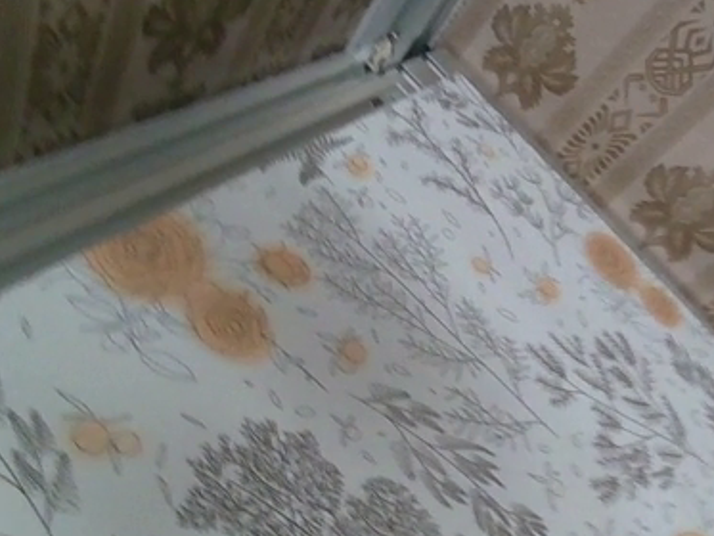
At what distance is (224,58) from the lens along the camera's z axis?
0.407m

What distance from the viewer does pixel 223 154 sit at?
34.2 centimetres

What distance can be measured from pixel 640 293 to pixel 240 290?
0.245 metres

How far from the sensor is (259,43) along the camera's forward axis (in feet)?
1.377

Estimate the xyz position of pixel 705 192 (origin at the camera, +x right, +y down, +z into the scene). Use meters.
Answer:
(0.216, -0.047, 0.446)

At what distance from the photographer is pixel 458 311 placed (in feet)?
1.147

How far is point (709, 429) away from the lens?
38.4 cm

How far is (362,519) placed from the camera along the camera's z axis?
0.267 metres

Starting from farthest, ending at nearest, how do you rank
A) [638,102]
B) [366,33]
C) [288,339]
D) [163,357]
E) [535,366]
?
[366,33]
[638,102]
[535,366]
[288,339]
[163,357]

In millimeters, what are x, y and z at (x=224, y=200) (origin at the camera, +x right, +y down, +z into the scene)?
(-55, -28, 325)

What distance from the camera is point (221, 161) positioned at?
338mm

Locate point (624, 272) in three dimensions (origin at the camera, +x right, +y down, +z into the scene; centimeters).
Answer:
(15.9, 0.3, 43.0)

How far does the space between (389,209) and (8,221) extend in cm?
16.7

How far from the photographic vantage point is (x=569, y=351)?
0.368m

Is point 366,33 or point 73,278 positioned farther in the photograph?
point 366,33

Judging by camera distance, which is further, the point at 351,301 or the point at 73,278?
the point at 351,301

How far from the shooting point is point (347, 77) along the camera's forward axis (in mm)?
442

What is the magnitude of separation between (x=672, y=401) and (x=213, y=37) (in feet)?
0.992

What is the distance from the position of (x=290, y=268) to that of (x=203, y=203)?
4.4 cm

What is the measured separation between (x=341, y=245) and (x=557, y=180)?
0.176m

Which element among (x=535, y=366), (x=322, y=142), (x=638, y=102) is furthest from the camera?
(x=638, y=102)

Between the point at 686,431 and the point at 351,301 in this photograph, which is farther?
the point at 686,431

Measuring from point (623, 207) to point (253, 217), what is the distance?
27.2 centimetres
